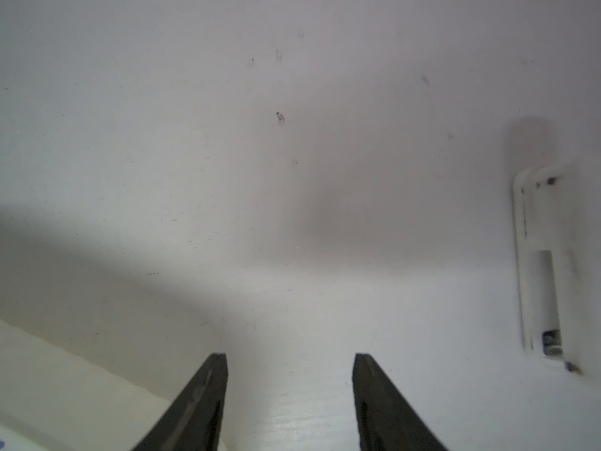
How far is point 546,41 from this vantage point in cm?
15.9

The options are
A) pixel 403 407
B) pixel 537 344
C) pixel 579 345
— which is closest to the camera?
pixel 403 407

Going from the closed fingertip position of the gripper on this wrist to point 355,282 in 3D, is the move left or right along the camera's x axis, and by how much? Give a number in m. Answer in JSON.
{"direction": "right", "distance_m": 0.039}

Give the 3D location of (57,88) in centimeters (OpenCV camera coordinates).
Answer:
(-16.9, -8.9, 16.3)

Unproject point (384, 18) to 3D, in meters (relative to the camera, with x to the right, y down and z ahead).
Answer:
(0.052, -0.121, 0.162)

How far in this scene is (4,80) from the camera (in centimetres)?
16.4

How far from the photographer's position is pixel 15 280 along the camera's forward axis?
0.158 meters

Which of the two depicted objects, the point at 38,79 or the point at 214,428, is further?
the point at 38,79

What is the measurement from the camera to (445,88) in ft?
0.523

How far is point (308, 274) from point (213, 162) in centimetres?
9.0

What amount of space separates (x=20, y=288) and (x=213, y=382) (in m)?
0.178

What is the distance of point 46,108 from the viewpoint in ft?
0.533

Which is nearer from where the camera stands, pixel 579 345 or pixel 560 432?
pixel 579 345

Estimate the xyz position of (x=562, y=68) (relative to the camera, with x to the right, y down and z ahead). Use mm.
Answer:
(153, -86, 159)

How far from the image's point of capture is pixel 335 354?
154mm

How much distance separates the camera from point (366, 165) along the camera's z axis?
0.158 metres

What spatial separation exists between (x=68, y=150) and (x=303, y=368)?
8.05 inches

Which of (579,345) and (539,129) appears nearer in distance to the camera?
(579,345)

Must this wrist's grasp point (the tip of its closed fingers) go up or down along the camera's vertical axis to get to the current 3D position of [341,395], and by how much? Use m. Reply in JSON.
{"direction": "down", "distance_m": 0.044}

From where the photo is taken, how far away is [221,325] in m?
0.155

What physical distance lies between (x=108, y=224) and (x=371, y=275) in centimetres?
17.2

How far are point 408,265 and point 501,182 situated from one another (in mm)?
70

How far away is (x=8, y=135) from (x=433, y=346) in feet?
1.008

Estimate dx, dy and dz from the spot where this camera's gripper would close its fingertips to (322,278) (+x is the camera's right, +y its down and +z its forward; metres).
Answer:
(0.019, -0.020, 0.060)

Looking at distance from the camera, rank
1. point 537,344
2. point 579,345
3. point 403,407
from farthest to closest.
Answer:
1. point 537,344
2. point 579,345
3. point 403,407

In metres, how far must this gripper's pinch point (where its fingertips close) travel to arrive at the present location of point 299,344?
0.062

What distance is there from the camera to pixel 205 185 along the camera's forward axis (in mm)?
159
